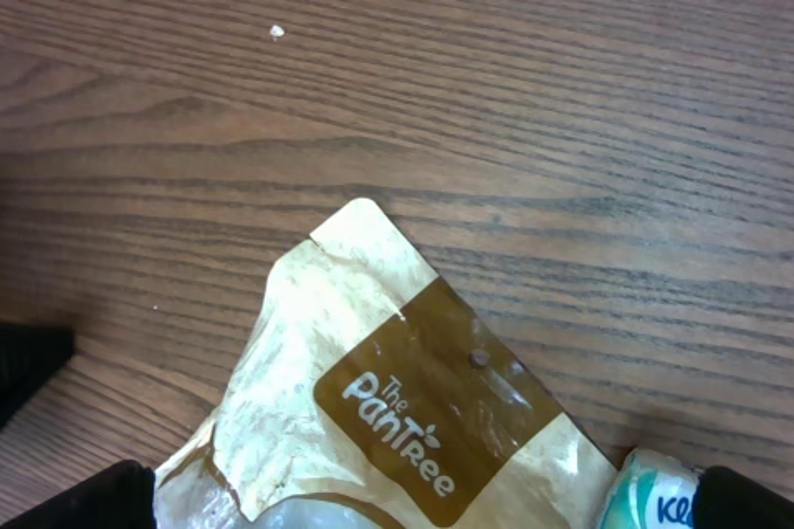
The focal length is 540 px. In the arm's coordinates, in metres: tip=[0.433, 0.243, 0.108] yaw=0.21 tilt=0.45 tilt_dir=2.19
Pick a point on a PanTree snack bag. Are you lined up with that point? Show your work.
PanTree snack bag: pixel (387, 470)
Spot straight below the gripper: (493, 384)
Gap right in the image ≈ -0.033 m
Gap up in the image ≈ -0.027 m
Image right, in the arm's axes = (cos(yaw), sin(yaw)) = (cos(0.21), sin(0.21)) = (0.978, 0.208)
Image up, in the arm's axes = (-sin(yaw), cos(yaw)) = (-0.208, 0.978)
Move = gap right · image right + gap up · image up = -0.033 · (0.978, 0.208) + (-0.027) · (-0.208, 0.978) = (-0.027, -0.033) m
Target = tip + move = (0.433, 0.243) + (-0.027, -0.033) = (0.406, 0.210) m
Distance to move = √((-0.027)² + (-0.033)²) = 0.043 m
Lined up (within 0.02 m)? 0.043 ≥ 0.02, so no
